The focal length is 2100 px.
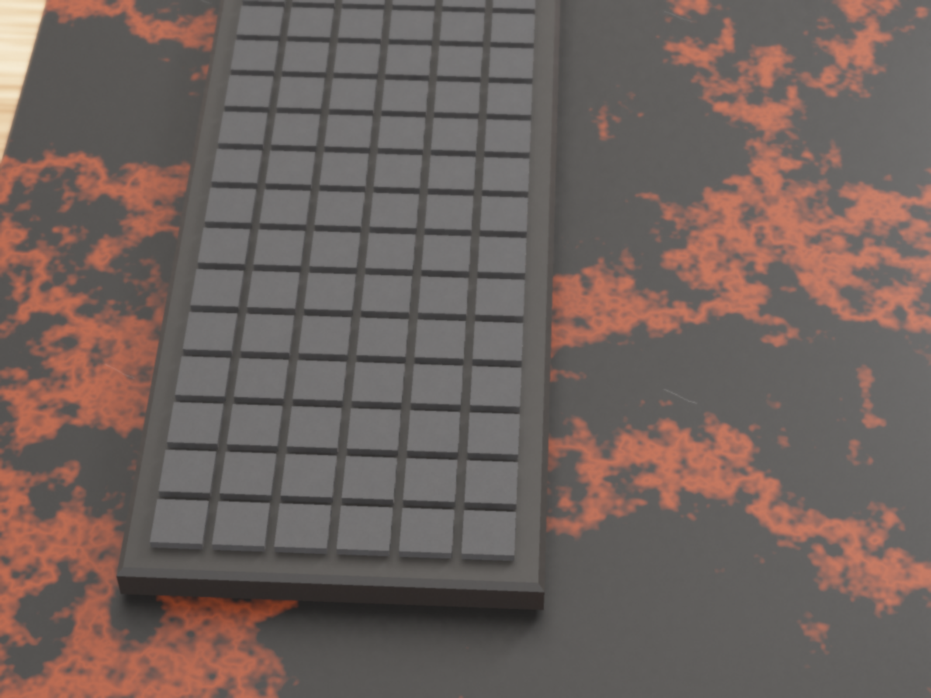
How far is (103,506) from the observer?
66.7 cm

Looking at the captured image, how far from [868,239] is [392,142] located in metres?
0.172

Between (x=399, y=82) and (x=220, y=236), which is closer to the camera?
(x=220, y=236)

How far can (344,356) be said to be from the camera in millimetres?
685

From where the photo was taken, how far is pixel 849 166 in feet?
2.499

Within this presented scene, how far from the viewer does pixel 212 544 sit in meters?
0.638

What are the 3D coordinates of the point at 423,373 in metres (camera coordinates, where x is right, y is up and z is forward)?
(-0.014, -0.008, 0.679)

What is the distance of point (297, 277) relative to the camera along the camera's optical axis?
0.706 meters

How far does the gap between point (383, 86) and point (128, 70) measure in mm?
102

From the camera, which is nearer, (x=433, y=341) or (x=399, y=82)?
(x=433, y=341)

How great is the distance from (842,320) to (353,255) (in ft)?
0.552

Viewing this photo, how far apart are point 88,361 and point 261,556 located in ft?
0.362

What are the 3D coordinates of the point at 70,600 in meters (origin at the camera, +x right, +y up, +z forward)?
(-0.121, -0.077, 0.645)

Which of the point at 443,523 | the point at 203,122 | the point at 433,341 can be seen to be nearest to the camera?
the point at 443,523

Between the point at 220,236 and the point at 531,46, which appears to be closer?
the point at 220,236

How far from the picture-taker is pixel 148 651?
633mm

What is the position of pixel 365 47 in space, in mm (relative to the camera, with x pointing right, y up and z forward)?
(-37, 112, 778)

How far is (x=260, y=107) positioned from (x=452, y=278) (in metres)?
0.108

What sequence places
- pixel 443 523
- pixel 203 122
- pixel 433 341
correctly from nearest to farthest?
1. pixel 443 523
2. pixel 433 341
3. pixel 203 122

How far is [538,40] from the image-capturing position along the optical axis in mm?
784

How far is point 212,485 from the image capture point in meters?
0.655

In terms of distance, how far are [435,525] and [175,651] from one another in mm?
87

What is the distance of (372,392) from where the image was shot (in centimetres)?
67.5
